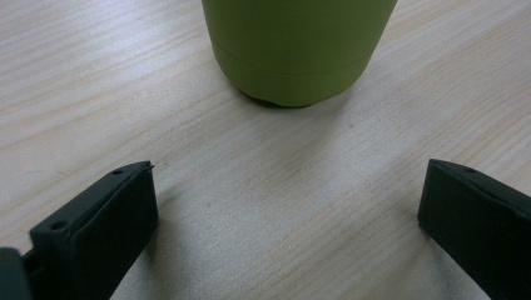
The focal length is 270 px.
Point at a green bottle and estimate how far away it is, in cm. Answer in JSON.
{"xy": [293, 46], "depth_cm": 8.5}
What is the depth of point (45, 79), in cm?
12.5
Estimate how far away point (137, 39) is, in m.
0.138
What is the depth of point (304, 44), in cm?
8.4
